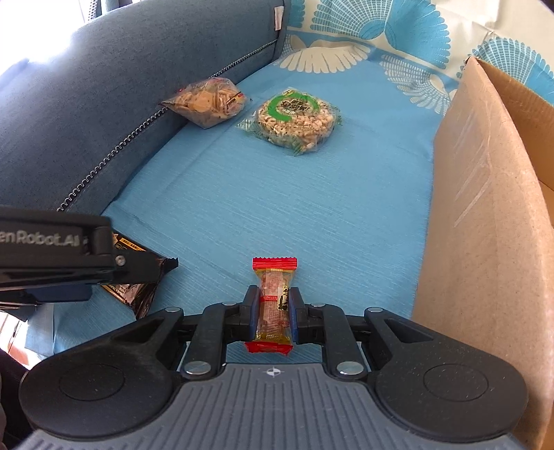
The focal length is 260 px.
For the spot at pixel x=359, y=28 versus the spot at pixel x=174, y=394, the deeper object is the spot at pixel x=359, y=28.
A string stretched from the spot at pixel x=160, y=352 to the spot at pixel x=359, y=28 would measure 52 cm.
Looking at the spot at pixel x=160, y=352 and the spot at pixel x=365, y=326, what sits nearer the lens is the spot at pixel x=160, y=352.
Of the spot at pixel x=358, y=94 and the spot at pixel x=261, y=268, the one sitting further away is the spot at pixel x=358, y=94.
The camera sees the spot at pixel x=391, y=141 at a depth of 27 cm.
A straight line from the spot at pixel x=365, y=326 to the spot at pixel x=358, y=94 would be 34 cm long.
